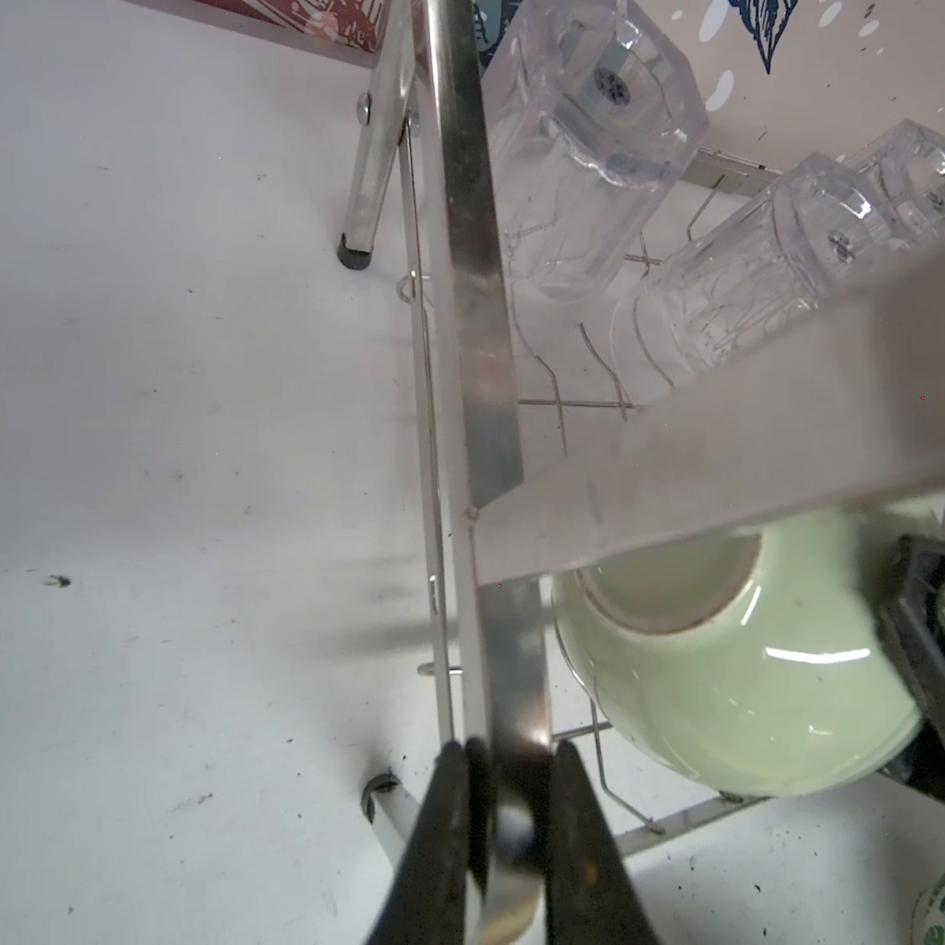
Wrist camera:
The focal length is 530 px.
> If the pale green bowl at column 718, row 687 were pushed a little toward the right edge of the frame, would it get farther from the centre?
yes
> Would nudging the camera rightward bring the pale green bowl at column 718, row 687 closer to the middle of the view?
yes
